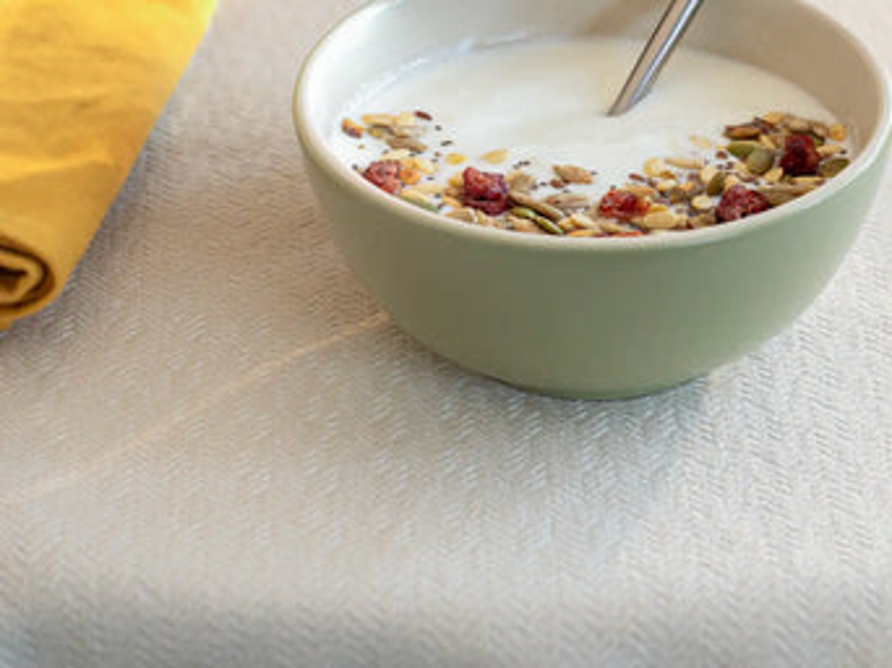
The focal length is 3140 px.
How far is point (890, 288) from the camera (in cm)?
77.7
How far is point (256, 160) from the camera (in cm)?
83.0
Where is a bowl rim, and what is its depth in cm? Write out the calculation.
Location: (543, 238)
Edges: (293, 118), (888, 144)
Size in the image = sqrt((888 - 293)**2 + (144 - 118)**2) = 596 px
True size ~ 13.6 cm
Distance = focal length * true size / size in the image = 3140 * 13.6 / 596 = 71.7 cm
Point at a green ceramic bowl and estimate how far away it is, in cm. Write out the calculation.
Location: (593, 277)
Edges: (311, 178), (869, 199)
Size in the image = sqrt((869 - 311)**2 + (199 - 178)**2) = 558 px
True size ~ 12.7 cm
Distance = focal length * true size / size in the image = 3140 * 12.7 / 558 = 71.5 cm
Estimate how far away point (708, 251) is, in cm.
69.1
